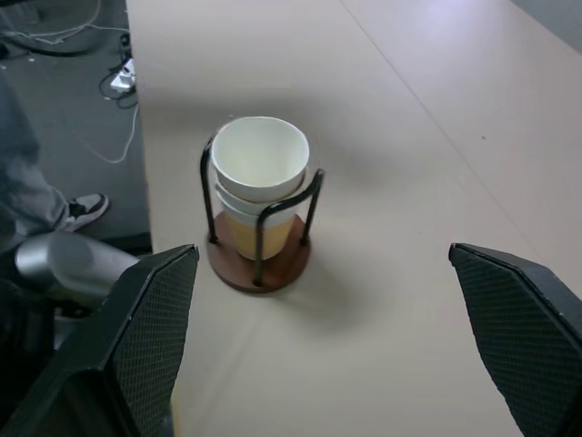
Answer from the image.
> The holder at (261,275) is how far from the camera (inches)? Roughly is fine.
That's 13 in.
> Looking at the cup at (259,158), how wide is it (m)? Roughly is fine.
0.07 m or so.
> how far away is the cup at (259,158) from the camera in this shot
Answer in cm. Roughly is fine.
I'd say 26 cm.
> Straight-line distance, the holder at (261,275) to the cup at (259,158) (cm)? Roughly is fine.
Approximately 11 cm.
